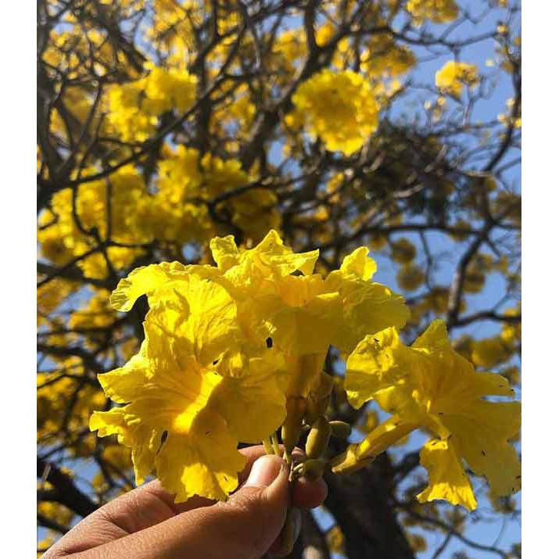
grip width for the yellow flower at <188, 385>	77 millimeters
the bunch of yellow flowers at <281, 380> size along longest axis	144 millimeters
the flower bud at <293, 421> actual length	20 millimeters
the yellow petal at <200, 460> est. width	28 millimeters
the flower bud at <293, 421> distance from the yellow flower at <188, 385>	40 millimeters
